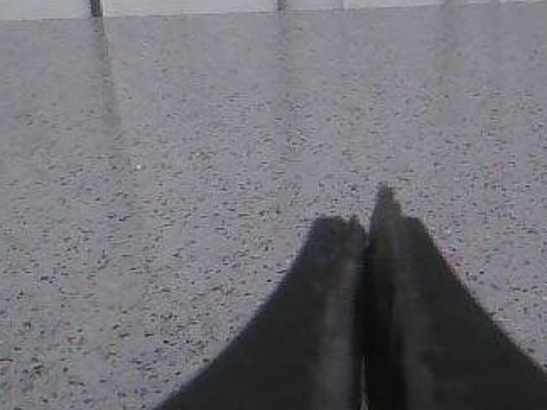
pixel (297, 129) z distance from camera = 18 inches
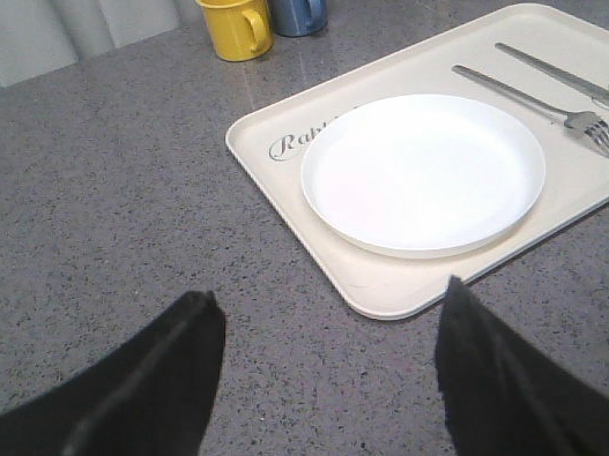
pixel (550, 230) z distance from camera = 15 inches
